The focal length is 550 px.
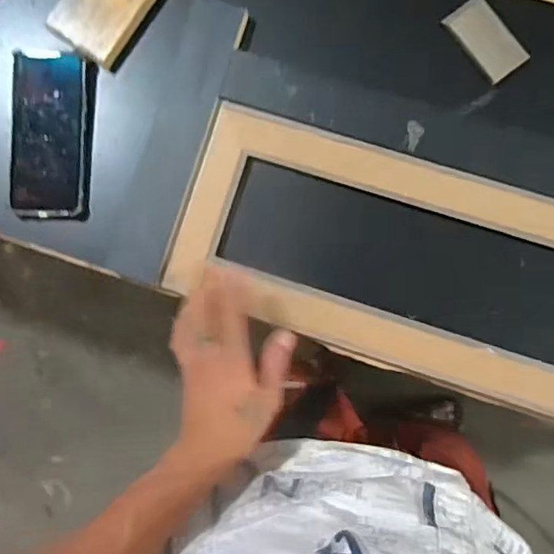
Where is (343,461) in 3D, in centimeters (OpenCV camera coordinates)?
(5.8, 16.2, 48.1)

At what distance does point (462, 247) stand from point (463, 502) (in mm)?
230

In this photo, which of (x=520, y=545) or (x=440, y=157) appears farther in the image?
(x=440, y=157)

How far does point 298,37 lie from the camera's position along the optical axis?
0.55m

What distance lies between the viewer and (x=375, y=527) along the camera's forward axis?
360 millimetres

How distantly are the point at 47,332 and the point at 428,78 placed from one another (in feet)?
3.95

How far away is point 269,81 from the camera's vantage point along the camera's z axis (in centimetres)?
54.8

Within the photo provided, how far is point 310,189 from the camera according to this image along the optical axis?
1.783 feet

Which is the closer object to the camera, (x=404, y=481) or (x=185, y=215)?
(x=404, y=481)

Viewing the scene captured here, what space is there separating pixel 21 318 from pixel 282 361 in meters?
1.14

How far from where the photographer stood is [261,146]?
54.4cm

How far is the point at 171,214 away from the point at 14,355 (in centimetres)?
106.3

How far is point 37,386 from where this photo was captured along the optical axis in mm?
1433

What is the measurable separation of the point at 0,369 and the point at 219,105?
114.8 cm

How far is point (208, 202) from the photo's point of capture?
0.55m

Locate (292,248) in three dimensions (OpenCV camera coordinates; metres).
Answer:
(0.015, -0.029, 0.552)

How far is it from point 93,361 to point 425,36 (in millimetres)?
1202

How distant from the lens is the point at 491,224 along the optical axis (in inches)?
20.64

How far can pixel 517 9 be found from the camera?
0.53 meters

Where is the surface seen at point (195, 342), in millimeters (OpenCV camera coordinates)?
(-69, 56, 471)

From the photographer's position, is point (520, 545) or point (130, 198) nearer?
point (520, 545)
